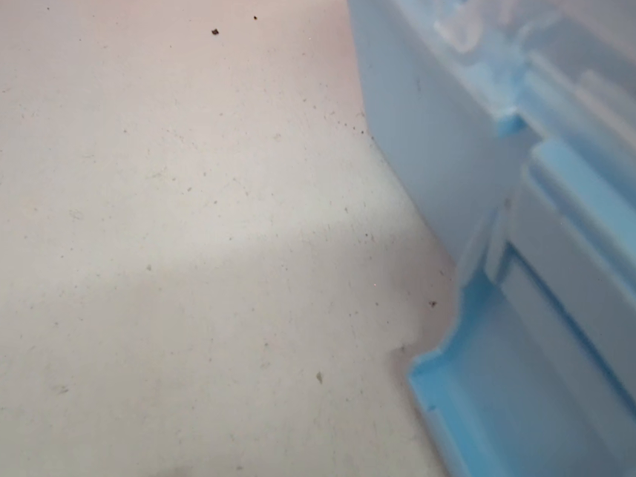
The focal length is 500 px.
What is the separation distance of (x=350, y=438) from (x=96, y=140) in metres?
0.157

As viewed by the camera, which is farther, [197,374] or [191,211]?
[191,211]

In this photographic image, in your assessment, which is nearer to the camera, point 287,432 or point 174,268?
point 287,432

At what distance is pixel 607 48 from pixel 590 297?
3.0 cm

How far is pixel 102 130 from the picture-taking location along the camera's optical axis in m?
0.213

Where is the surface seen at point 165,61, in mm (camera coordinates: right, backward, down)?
(-69, -239, -75)

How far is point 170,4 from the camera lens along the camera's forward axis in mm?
273

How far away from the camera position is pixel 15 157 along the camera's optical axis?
21.3cm

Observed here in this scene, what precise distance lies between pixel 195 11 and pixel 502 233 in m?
0.232

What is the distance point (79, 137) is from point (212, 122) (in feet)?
0.186

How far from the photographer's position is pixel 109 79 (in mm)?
237

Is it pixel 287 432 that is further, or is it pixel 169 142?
pixel 169 142

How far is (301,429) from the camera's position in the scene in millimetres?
120

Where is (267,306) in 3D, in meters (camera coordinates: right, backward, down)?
(-0.014, -0.144, 0.019)

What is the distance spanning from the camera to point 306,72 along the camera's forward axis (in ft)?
0.699

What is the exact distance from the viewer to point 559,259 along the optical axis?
0.212 ft

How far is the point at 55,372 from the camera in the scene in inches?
5.68

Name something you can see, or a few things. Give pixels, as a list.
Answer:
- blue side latch (503, 443)
